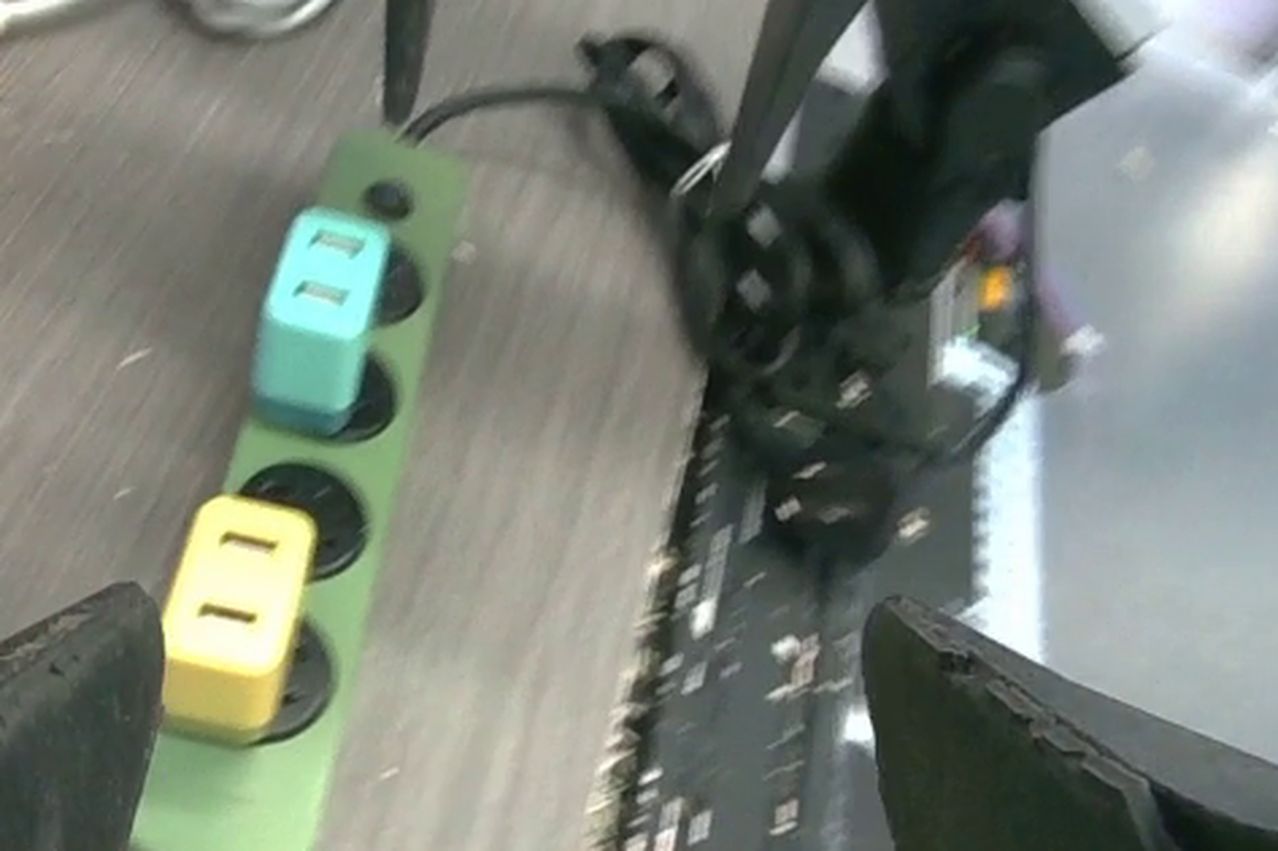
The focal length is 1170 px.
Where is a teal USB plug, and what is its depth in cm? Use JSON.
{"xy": [317, 312], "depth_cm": 29.0}
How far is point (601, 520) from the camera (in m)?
0.38
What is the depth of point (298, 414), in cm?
31.8
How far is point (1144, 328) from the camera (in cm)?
51.4
